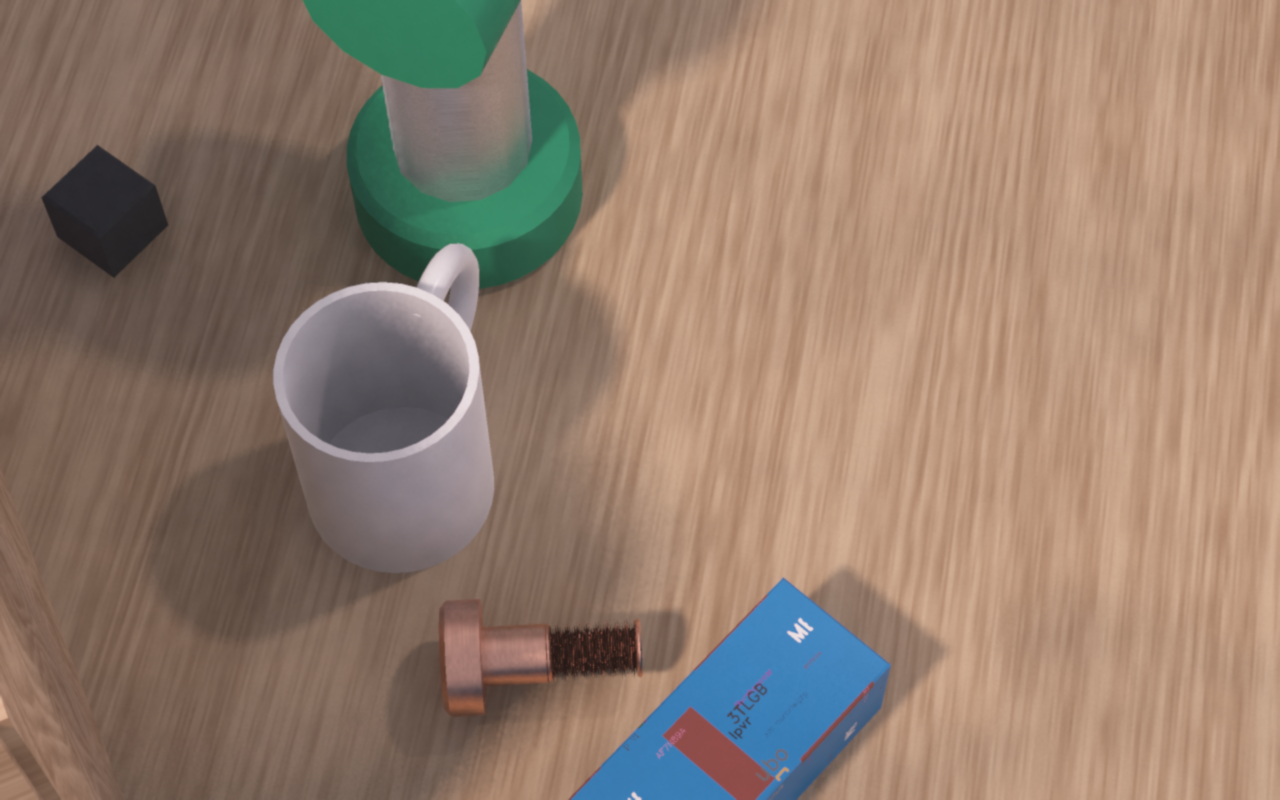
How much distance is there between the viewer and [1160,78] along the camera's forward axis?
3.013ft

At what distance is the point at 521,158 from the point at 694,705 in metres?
0.213

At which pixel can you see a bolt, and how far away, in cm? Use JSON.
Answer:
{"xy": [521, 654], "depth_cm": 77.7}

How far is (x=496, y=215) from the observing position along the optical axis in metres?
0.849

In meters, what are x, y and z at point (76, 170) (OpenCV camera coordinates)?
(-0.203, -0.083, 0.866)

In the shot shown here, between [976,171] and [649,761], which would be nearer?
[649,761]

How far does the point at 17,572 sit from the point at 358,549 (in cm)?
12.8

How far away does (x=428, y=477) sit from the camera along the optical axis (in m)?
0.767

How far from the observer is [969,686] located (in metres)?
0.801

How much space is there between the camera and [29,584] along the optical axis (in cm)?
75.0

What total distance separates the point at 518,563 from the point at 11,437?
0.186m

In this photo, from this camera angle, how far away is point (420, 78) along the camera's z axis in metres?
0.769

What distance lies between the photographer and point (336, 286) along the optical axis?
87.6cm

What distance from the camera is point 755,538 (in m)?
0.827

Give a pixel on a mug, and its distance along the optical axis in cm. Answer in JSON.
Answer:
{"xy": [389, 400], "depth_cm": 84.2}

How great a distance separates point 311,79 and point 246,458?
0.535 ft

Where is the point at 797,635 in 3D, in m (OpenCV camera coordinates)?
(0.050, 0.075, 0.767)
